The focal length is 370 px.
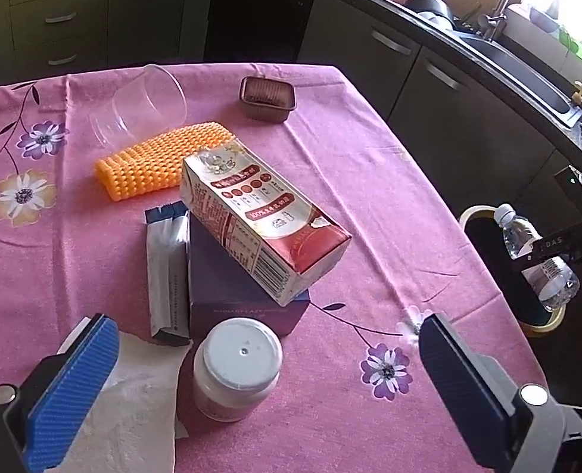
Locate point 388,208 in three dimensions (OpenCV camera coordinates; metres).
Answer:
(0.109, -0.031, 0.397)

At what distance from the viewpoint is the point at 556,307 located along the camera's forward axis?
1.299ft

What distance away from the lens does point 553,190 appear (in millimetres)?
655

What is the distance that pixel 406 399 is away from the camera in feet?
0.861

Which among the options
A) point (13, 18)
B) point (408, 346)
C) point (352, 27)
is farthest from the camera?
point (13, 18)

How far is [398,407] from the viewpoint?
25.6 cm

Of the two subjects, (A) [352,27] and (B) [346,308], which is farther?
(A) [352,27]

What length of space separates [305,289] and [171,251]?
106mm

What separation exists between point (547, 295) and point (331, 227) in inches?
14.28

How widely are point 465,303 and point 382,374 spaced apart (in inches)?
5.17

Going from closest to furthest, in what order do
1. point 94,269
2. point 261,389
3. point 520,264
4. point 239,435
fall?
point 261,389
point 239,435
point 94,269
point 520,264

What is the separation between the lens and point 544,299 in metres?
0.400

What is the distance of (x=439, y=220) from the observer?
0.409 metres

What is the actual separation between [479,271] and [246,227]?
29.3 cm

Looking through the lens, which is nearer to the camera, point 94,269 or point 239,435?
point 239,435

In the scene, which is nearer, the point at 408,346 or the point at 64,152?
the point at 408,346

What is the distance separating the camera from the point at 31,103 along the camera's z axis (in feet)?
1.111

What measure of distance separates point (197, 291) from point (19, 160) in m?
0.263

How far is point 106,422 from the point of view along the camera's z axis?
16.0cm

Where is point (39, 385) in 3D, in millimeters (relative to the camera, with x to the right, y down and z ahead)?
(-60, 37, 68)

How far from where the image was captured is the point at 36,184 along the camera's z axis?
289 millimetres

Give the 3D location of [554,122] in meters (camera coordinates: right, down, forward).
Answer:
(0.574, -0.233, 0.611)

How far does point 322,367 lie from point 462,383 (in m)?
0.189
